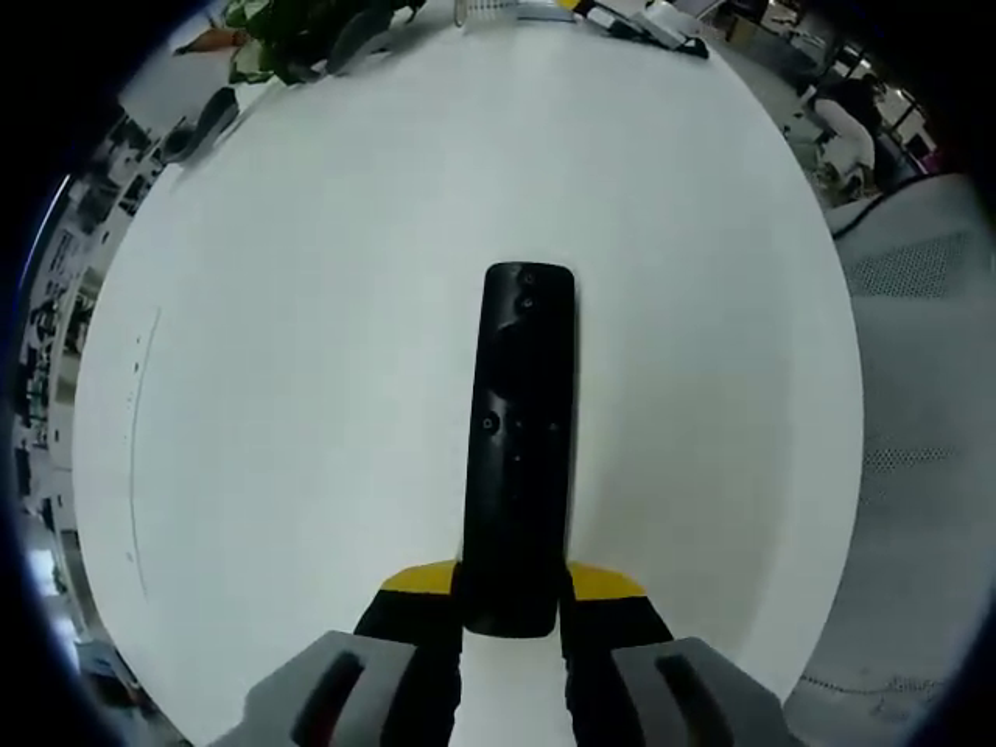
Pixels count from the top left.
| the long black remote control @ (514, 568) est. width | 3.5 centimetres |
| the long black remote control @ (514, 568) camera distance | 10.3 centimetres |
